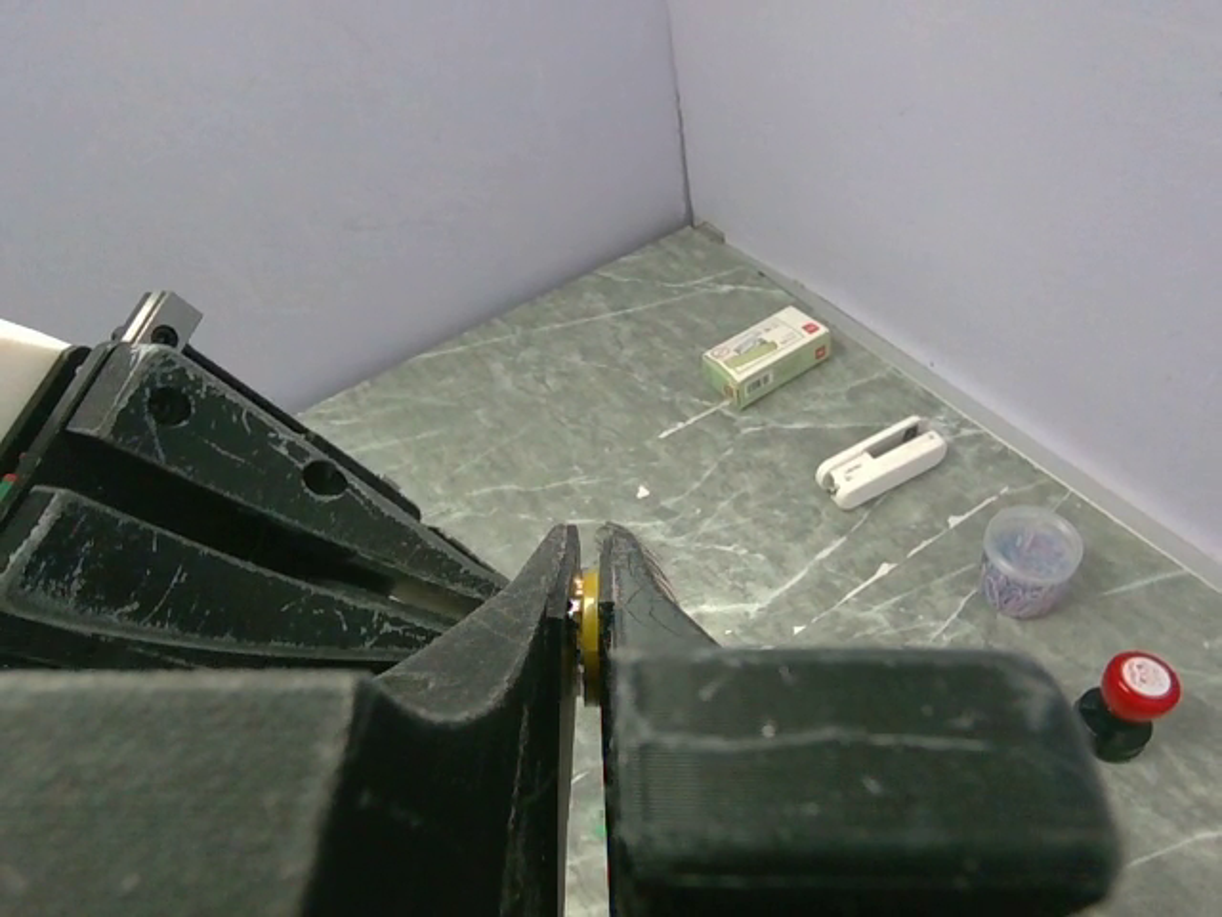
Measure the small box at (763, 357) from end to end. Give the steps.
Real span ≈ 11.8 cm
Endpoints: (715, 385), (823, 324)
Span in the image = √((823 - 715)² + (385 - 324)²) = 124 px
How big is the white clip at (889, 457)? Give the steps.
Real span ≈ 10.3 cm
Endpoints: (828, 489), (939, 433)
Span in the image = √((939 - 828)² + (489 - 433)²) = 124 px
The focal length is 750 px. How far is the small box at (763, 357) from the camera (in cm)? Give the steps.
Distance from the camera = focal length · real span / span in the image = 750 · 11.8 / 124 = 71.4 cm
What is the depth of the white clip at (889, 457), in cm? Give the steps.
Distance from the camera = focal length · real span / span in the image = 750 · 10.3 / 124 = 62.3 cm
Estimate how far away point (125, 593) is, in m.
0.134
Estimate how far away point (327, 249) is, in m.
0.738
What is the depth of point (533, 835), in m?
0.066
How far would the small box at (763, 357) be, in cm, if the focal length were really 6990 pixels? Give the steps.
Distance from the camera = focal length · real span / span in the image = 6990 · 11.8 / 124 = 665.2 cm
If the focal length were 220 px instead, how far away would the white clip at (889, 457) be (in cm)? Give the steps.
Distance from the camera = focal length · real span / span in the image = 220 · 10.3 / 124 = 18.3 cm
